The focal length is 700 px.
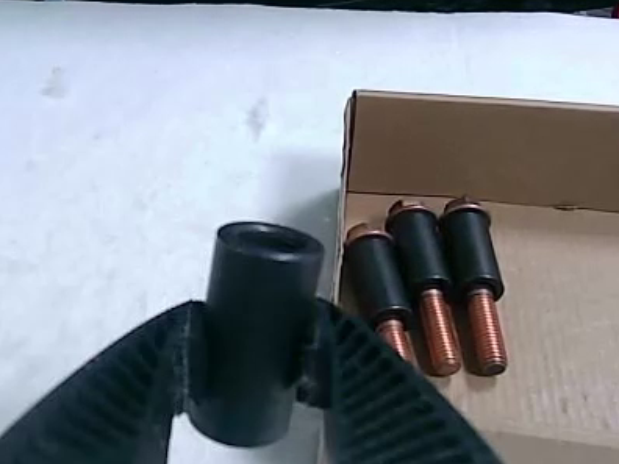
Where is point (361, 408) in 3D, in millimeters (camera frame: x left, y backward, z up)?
(-8, -104, -26)

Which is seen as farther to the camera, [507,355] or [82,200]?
[82,200]

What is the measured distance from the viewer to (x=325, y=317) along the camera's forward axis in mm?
130

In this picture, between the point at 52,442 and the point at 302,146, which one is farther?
the point at 302,146

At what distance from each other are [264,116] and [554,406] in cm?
19.0

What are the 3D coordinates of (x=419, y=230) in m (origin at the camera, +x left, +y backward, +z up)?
(-0.040, -0.256, 0.001)

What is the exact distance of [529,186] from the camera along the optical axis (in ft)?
0.96

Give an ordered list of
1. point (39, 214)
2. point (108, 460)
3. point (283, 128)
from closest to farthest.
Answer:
1. point (108, 460)
2. point (39, 214)
3. point (283, 128)

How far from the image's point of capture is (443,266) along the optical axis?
0.815 feet

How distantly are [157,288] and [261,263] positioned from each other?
149mm

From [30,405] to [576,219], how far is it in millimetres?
220

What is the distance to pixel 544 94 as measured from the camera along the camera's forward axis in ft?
1.20

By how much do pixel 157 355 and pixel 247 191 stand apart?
193 millimetres

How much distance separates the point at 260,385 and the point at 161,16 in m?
0.34

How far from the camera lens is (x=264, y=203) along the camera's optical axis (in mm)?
299

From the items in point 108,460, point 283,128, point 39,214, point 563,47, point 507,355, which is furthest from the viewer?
point 563,47

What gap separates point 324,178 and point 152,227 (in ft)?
0.26

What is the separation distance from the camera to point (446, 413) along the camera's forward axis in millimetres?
102

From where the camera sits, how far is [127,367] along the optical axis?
0.11 meters

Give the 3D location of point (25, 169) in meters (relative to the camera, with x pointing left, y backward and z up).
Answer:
(0.127, -0.311, 0.028)

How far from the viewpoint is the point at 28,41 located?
39.4cm

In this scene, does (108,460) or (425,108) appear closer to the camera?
(108,460)

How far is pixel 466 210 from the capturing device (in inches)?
10.44
